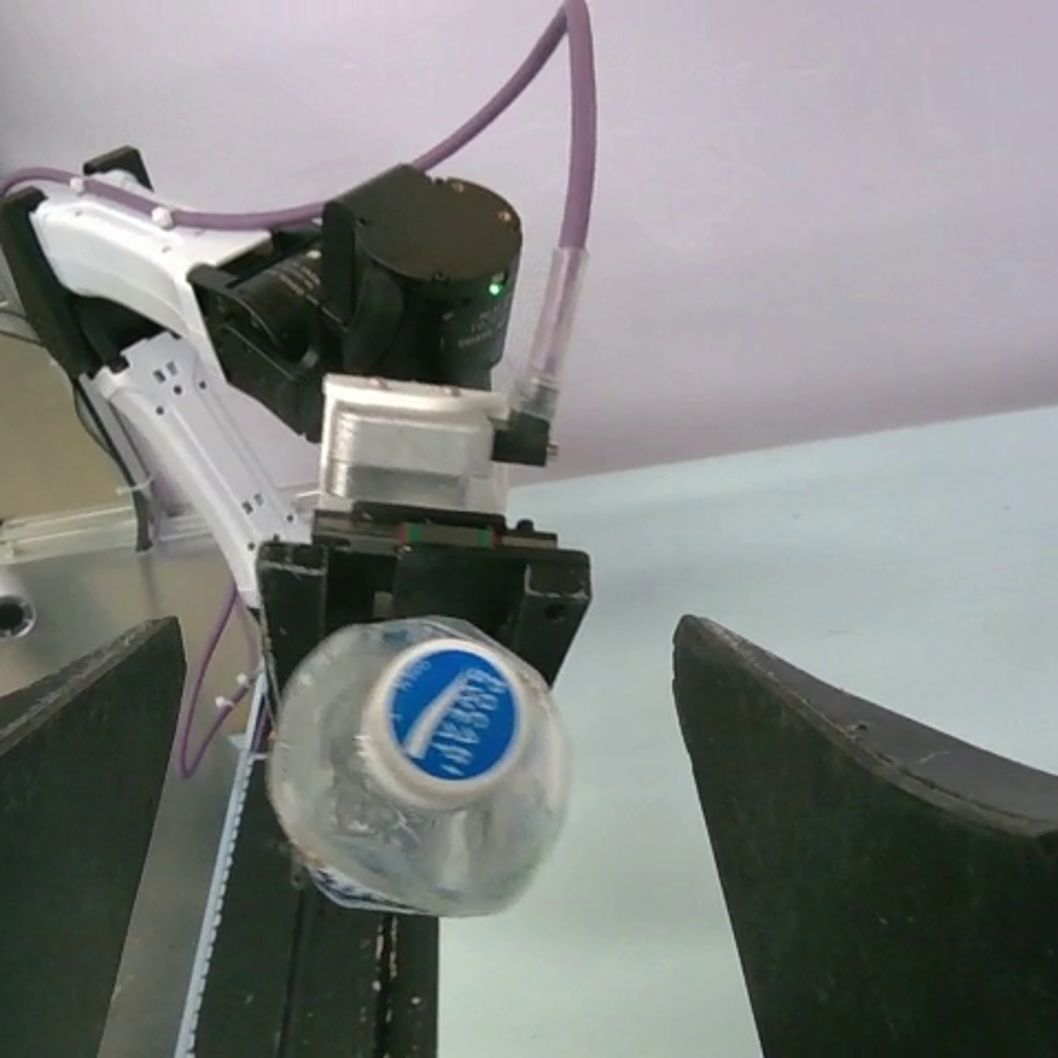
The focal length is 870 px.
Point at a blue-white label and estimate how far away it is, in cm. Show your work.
Position in the image: (450, 704)
Edges: (454, 649), (454, 779)
Apparent size = 779 - 649 = 130 px
Physical size ~ 2.7 cm
Depth = focal length * physical size / apparent size = 870 * 2.7 / 130 = 18.1 cm
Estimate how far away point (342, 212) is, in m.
0.295
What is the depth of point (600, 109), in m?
0.711
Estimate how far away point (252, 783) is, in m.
0.675
